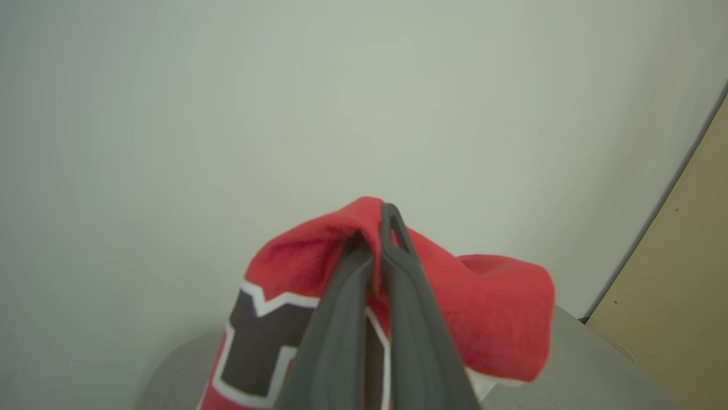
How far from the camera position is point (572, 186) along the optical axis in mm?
651

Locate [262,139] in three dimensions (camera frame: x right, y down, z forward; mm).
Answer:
(-148, -93, 415)

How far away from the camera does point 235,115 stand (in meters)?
0.389

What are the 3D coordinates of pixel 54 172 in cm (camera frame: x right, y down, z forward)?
(-41.2, -4.2, 35.9)

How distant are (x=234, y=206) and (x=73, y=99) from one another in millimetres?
233

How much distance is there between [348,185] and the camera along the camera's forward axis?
492 mm

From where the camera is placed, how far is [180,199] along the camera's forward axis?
1.393 ft

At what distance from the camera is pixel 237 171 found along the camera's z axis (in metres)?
0.428

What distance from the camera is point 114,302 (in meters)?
0.463

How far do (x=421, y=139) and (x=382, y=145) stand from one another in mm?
71

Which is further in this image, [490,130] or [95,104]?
[490,130]

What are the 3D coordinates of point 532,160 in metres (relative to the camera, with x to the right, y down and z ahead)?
(0.346, -0.089, 0.579)

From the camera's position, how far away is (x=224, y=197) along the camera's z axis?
0.443 metres

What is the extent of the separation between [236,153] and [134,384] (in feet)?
1.544

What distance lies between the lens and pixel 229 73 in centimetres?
36.3

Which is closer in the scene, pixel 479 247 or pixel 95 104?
pixel 95 104

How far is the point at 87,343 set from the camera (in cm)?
45.9

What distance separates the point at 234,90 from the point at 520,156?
0.526 m

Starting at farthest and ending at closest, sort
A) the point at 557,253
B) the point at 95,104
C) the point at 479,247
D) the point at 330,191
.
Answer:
1. the point at 557,253
2. the point at 479,247
3. the point at 330,191
4. the point at 95,104

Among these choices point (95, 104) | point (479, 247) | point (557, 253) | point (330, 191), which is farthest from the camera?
point (557, 253)

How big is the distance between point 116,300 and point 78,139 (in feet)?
0.908

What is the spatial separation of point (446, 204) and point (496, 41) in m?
0.290
